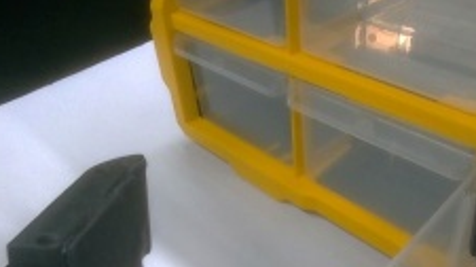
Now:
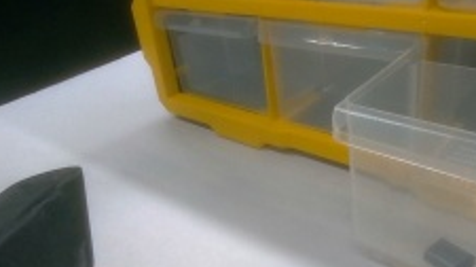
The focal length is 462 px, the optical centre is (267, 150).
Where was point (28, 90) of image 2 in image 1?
[43, 79]
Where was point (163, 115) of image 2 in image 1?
[181, 138]
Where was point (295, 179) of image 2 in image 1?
[314, 251]
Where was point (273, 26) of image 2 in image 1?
[305, 90]
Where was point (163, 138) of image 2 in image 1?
[178, 170]
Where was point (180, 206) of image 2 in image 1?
out of view
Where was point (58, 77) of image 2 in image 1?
[75, 64]
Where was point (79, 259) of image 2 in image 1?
on the gripper
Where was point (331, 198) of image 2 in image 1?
out of view
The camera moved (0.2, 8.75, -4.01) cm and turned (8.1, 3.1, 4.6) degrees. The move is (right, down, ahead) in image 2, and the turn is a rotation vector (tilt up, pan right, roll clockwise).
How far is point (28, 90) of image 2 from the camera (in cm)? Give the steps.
Match in image 1: (43, 79)
Lens distortion: small
Without the rotation = (43, 79) rotated by (-8.1, -3.1, -4.6) degrees = (11, 163)
Disparity in y = 163 - 90 = 73 px
Pixels from centre = 163 - 150 = 13 px
Depth = (focal length × move down - pixels from centre × move ahead) / disparity = (462 × 8.75 - 13 × (-4.01)) / 73 = (4042.5 - (-52.13)) / 73 = 4094.63 / 73 = 56.1 cm
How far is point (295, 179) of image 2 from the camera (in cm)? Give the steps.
Match in image 1: (314, 251)
Lens distortion: small
Without the rotation = (314, 251) rotated by (-8.1, -3.1, -4.6) degrees = (301, 318)
Disparity in y = 318 - 179 = 139 px
Pixels from centre = 318 - 150 = 168 px
Depth = (focal length × move down - pixels from centre × move ahead) / disparity = (462 × 8.75 - 168 × (-4.01)) / 139 = (4042.5 - (-673.68)) / 139 = 4716.18 / 139 = 33.9 cm
